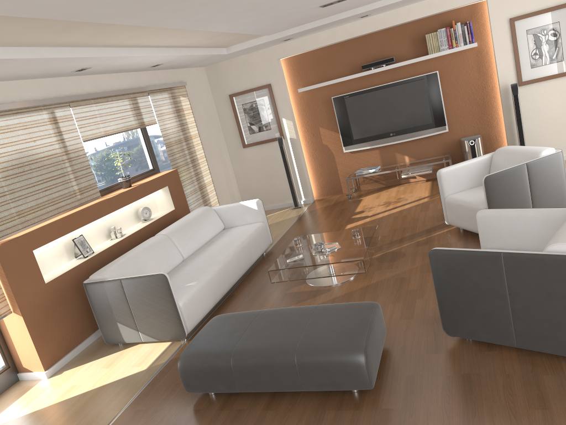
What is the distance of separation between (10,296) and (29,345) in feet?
1.51

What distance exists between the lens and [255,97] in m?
7.78

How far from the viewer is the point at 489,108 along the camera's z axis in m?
7.01

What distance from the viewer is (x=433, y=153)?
7.44 metres

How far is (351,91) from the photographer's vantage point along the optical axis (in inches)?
297

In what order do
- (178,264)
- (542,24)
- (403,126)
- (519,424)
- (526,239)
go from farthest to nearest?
(403,126) > (542,24) > (178,264) > (526,239) > (519,424)

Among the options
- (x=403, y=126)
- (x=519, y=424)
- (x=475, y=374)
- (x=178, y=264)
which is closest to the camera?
(x=519, y=424)

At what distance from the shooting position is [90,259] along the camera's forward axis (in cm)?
486

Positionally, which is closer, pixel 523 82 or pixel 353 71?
pixel 523 82

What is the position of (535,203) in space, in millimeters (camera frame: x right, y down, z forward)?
(2342, -80, 4549)

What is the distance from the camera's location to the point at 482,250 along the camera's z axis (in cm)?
283

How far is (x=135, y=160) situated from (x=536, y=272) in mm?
5014

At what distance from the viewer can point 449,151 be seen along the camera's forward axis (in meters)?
7.36

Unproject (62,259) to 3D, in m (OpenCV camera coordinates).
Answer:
(-2.19, 0.47, 4.85)

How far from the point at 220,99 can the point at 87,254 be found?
3906mm

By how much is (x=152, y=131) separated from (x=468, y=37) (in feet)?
14.8

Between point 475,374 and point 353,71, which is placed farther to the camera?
point 353,71

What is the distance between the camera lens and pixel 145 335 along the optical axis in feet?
13.9

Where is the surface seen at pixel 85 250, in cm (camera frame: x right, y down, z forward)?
(-199, 39, 494)

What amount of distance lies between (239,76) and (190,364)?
5.55 metres

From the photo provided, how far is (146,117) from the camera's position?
245 inches

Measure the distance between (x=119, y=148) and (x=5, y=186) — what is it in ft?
6.46

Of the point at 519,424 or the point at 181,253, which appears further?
the point at 181,253
